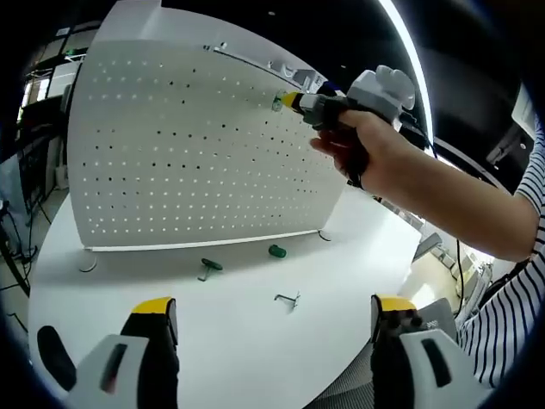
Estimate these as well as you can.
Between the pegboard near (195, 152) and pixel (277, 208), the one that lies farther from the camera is pixel (277, 208).
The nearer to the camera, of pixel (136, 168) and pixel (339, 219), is pixel (136, 168).
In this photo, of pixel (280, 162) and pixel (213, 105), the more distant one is pixel (280, 162).
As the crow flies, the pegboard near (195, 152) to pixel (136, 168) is 10.2 cm.
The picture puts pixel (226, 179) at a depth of 33.2 cm.
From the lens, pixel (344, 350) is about 23.6 cm away.
